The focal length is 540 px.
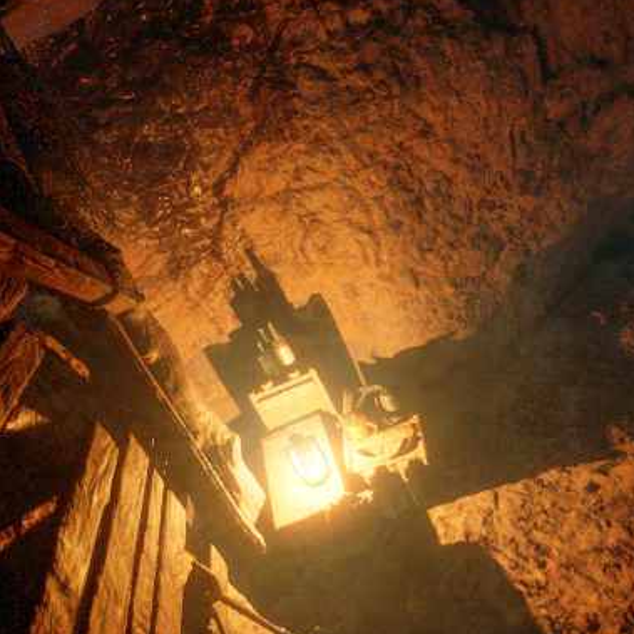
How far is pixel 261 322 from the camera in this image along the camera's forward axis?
566cm

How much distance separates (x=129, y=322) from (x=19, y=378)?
1.22 meters

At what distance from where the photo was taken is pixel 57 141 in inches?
122

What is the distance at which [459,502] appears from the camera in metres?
4.41

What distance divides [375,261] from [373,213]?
0.47 m

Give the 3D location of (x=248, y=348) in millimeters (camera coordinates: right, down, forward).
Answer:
(-764, 334, 5765)

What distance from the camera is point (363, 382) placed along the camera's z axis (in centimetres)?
596

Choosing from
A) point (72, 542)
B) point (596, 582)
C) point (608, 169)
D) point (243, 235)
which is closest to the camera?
point (72, 542)

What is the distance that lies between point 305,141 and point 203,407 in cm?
242

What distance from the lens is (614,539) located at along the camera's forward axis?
379 cm

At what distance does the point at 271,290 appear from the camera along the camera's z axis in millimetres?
5530

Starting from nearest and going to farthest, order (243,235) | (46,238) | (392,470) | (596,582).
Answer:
(46,238) < (596,582) < (392,470) < (243,235)

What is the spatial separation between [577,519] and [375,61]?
3.66m

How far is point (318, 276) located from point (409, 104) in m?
1.79

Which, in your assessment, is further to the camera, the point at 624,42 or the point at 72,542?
the point at 624,42

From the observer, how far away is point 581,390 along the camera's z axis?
5.00 meters

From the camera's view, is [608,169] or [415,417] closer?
[415,417]

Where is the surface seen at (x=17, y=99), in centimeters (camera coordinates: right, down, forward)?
(-167, -121, 270)

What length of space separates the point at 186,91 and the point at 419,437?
3499 millimetres

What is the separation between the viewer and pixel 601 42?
489cm

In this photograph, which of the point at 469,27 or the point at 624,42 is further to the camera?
the point at 624,42

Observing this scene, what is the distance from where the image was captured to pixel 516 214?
560 cm

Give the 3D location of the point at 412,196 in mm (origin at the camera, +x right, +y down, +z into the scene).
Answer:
(855, -1130, 5078)
